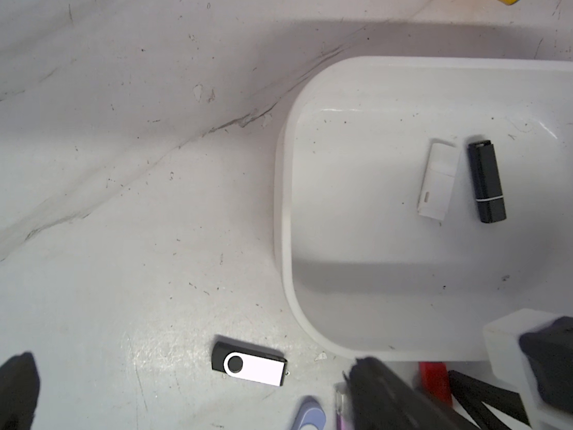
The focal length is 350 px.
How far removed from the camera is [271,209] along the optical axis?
26.7 cm

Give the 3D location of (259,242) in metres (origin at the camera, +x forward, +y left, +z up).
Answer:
(0.268, 0.022, -0.019)

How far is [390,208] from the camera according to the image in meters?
0.291

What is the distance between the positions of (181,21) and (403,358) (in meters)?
0.253

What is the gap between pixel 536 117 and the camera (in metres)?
0.316

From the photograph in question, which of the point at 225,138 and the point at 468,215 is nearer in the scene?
the point at 225,138

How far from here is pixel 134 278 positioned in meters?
0.243

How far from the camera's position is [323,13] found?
0.268 meters

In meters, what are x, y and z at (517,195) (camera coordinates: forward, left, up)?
(0.320, -0.171, 0.017)

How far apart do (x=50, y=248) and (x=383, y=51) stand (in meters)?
0.287

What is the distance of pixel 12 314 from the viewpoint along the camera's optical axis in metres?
0.220

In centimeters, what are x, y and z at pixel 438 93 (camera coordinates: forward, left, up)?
(27.1, -10.2, 8.1)

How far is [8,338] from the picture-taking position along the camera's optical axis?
0.221 meters

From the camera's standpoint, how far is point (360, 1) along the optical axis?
0.904 feet

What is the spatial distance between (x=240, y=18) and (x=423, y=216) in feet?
0.649

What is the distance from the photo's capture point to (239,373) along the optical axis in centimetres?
26.2

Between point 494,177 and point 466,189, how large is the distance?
20 mm

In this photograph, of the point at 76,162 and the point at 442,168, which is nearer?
the point at 76,162

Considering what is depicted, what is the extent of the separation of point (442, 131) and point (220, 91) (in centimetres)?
17.3

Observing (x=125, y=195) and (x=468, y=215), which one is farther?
(x=468, y=215)

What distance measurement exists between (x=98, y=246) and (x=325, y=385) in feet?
0.644
